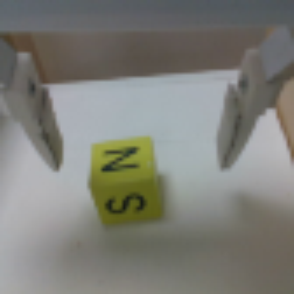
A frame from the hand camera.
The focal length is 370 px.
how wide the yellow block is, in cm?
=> Close to 3.5 centimeters.
